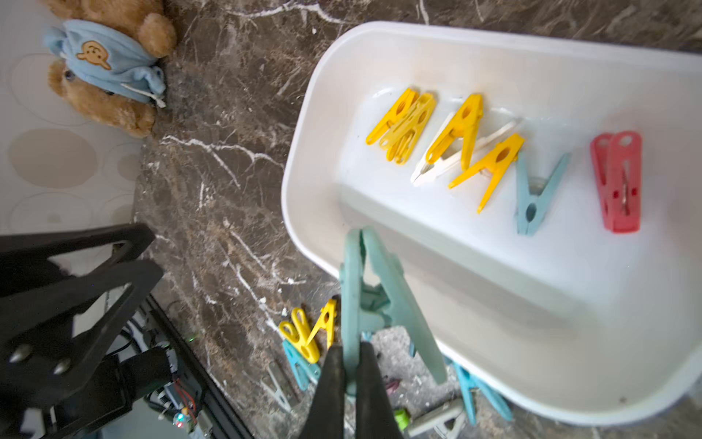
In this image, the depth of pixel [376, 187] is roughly 0.233m.
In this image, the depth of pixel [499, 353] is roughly 0.154m.
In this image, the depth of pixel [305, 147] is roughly 0.207m.
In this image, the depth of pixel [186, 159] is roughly 0.401m.
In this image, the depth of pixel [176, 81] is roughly 0.405m.
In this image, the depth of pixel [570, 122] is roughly 0.159m.
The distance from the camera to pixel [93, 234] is 0.161m.
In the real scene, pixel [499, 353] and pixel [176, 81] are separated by 0.540m, point to point.
